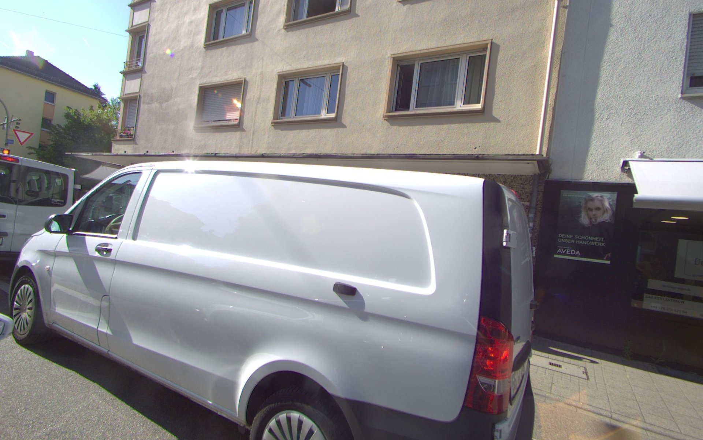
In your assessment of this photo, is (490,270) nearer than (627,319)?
Yes

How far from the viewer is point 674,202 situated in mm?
4377

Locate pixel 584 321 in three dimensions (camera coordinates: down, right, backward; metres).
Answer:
(1.54, 4.04, -6.30)

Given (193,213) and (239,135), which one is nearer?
(193,213)

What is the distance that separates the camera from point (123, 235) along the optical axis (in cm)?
286

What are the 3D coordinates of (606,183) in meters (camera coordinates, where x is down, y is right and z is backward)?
(-0.78, 4.42, -6.32)

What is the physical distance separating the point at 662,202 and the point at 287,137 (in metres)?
8.41

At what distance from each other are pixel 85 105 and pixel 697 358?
5240 cm

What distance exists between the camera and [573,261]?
6470mm

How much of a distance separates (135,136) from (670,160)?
16.4 meters

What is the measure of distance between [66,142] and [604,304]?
4438 cm

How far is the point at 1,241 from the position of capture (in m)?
5.71

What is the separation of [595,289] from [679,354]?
54.4 inches

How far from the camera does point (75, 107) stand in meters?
40.0

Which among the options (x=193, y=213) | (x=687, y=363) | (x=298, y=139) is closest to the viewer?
(x=193, y=213)

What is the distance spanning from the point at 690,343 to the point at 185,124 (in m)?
14.3

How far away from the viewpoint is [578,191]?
6498 millimetres

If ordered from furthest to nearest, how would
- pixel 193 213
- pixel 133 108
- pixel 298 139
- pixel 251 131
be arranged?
pixel 133 108 → pixel 251 131 → pixel 298 139 → pixel 193 213

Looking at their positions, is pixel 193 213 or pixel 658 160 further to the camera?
pixel 658 160

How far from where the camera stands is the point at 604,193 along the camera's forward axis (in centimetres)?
631

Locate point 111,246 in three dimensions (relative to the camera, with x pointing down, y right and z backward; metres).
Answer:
(0.13, -1.91, -2.85)

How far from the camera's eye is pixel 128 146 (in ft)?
48.0

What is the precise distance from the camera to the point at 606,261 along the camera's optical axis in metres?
6.23
